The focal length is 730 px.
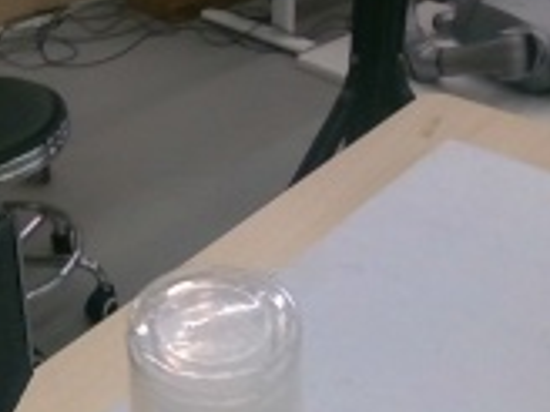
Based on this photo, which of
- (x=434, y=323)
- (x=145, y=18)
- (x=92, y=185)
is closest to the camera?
(x=434, y=323)

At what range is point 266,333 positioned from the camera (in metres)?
0.199

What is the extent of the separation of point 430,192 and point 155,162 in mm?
1289

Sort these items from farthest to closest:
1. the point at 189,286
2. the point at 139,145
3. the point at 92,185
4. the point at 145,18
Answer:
the point at 145,18 → the point at 139,145 → the point at 92,185 → the point at 189,286

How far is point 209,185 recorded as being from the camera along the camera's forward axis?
67.63 inches

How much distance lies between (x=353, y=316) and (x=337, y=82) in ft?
5.797

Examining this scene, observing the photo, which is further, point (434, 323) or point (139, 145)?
point (139, 145)

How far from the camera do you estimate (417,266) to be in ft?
1.666

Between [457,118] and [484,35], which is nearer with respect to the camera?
[457,118]

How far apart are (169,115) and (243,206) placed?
484mm

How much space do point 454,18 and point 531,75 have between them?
1.067 ft

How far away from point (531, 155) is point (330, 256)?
0.844ft

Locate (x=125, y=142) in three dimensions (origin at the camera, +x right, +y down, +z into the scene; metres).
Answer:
(-0.388, -0.164, 1.879)

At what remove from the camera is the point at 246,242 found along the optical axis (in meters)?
0.556

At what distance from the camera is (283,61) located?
2.318 metres

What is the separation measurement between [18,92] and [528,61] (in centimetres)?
131.2

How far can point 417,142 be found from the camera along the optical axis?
0.682 metres

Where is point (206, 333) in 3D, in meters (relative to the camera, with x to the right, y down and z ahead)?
(-0.019, 0.035, 0.198)

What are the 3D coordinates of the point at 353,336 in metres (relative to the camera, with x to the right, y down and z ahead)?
(0.048, 0.081, 0.450)

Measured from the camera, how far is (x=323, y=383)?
41.8 centimetres

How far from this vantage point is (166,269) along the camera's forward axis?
4.776 feet

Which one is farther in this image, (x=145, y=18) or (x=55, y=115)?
(x=145, y=18)

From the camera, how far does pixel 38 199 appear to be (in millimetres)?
1652
